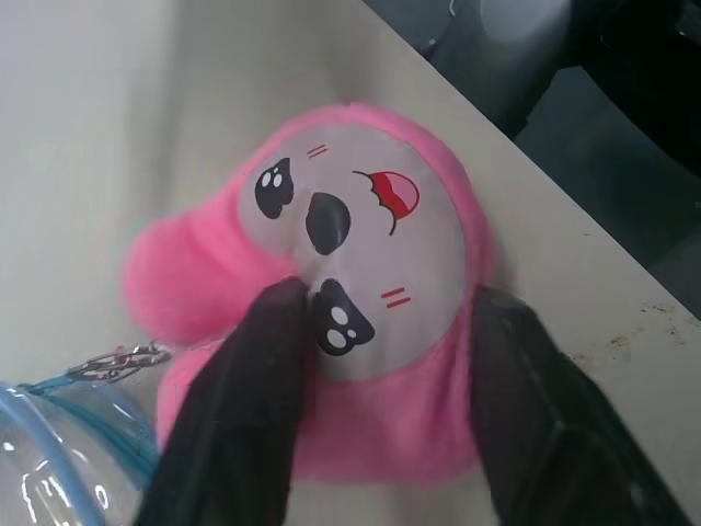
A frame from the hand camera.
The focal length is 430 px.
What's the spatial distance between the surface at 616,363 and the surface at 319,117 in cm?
11.9 cm

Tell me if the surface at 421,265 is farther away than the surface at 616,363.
No

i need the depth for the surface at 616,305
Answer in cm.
14.3 cm

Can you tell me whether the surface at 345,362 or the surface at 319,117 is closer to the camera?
The surface at 345,362

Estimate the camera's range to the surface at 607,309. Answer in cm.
14.3 cm

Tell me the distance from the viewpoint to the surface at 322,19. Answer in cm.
21.6 cm

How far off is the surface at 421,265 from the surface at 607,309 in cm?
9.1 cm

